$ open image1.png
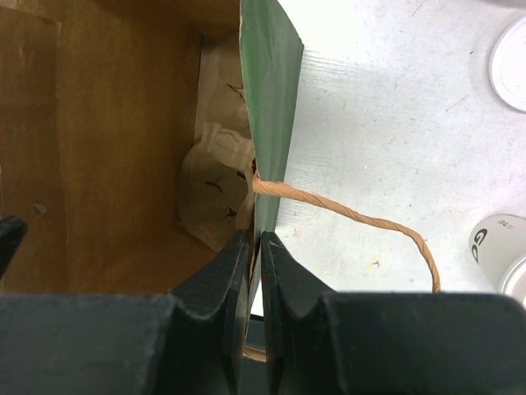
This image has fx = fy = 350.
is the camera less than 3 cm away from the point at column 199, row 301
No
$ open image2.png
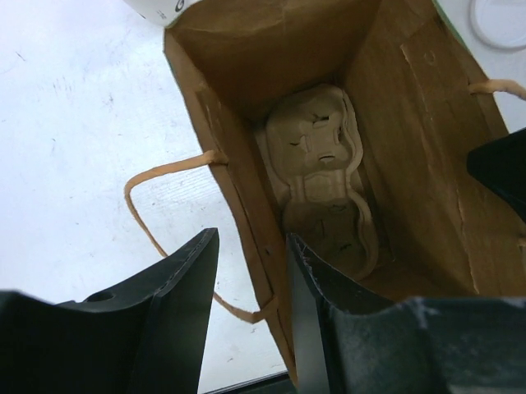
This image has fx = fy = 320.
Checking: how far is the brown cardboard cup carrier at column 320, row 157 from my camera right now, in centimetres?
37.9
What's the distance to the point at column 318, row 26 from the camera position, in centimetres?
19.6
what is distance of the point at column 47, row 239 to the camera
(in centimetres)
43.9
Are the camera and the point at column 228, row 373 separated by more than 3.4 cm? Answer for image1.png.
Yes
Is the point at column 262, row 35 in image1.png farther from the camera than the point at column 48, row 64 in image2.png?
No
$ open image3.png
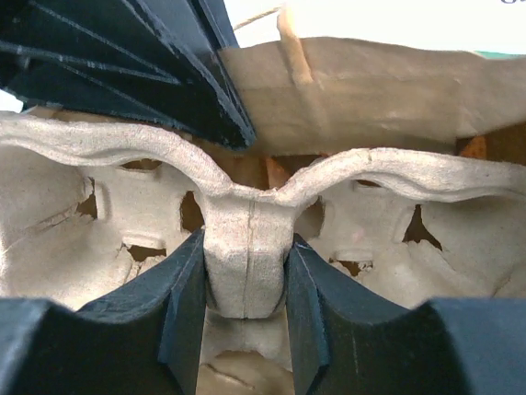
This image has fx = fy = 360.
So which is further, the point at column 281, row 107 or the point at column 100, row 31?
point at column 281, row 107
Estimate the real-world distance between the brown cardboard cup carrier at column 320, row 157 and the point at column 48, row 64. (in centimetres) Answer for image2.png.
37.2
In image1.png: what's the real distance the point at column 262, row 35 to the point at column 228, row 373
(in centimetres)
11.3
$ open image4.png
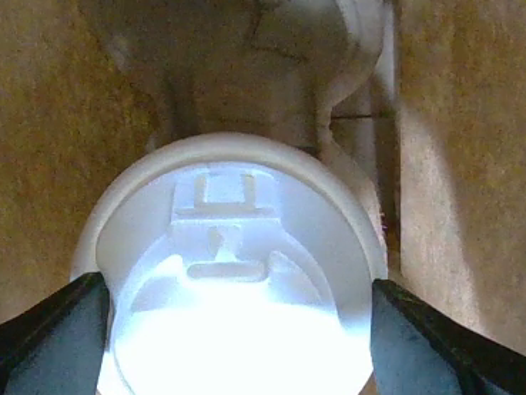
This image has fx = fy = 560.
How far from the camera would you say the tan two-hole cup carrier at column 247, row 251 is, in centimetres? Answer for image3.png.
12.0
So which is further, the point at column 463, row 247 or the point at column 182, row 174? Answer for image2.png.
point at column 182, row 174
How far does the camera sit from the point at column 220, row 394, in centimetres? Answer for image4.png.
13.1
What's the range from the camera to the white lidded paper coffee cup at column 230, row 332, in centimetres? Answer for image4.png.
12.9
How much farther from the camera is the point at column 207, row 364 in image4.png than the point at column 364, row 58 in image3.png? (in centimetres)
3.4
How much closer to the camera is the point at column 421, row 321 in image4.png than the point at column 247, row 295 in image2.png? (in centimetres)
32.2
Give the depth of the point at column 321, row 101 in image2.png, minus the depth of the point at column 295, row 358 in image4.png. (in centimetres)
22.6
